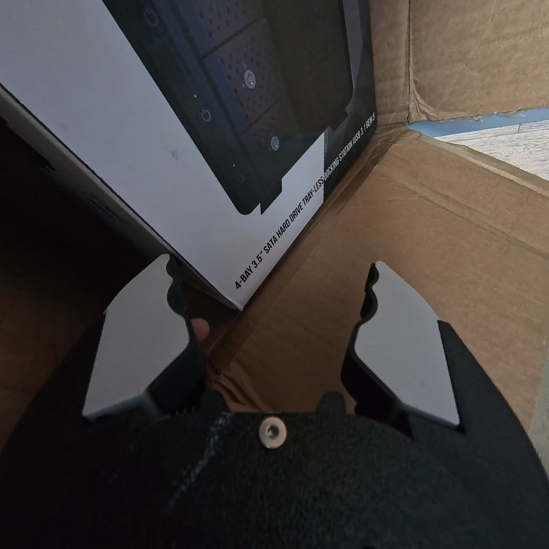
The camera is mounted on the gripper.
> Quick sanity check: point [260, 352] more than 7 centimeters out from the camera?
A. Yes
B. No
A. Yes
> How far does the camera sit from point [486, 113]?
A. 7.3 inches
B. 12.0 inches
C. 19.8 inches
A. 7.3 inches
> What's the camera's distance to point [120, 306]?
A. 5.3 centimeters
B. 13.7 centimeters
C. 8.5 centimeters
C. 8.5 centimeters
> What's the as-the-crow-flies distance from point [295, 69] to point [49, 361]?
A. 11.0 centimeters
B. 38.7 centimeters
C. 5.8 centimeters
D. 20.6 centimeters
D. 20.6 centimeters
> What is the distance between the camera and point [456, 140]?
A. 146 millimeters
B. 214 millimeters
B. 214 millimeters
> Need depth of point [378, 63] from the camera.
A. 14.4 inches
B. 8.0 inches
B. 8.0 inches
